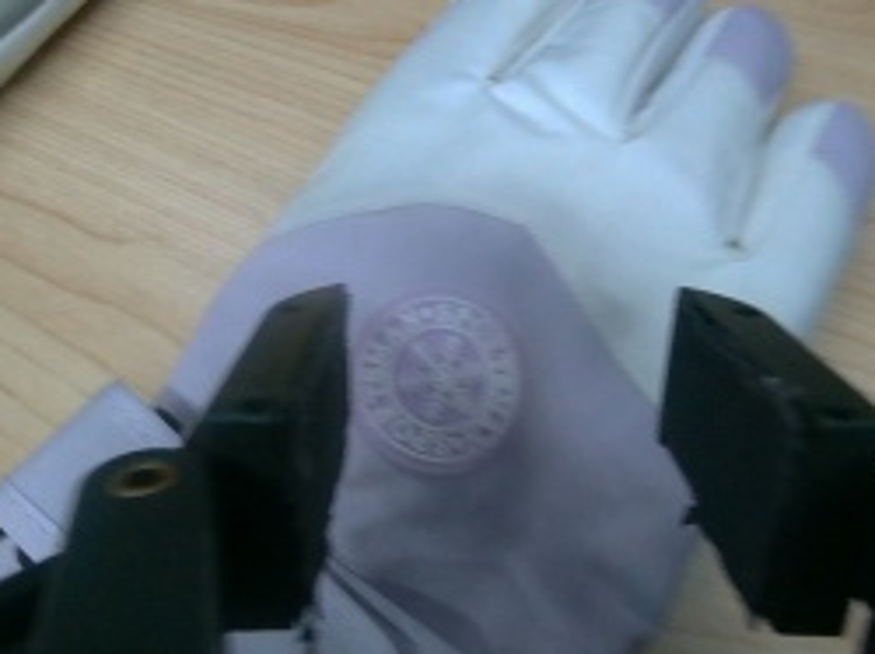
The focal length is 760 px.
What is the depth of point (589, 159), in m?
0.154
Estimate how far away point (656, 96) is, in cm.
16.4
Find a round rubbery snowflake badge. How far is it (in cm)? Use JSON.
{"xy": [435, 347], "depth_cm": 12.6}
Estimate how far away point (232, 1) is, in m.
0.224
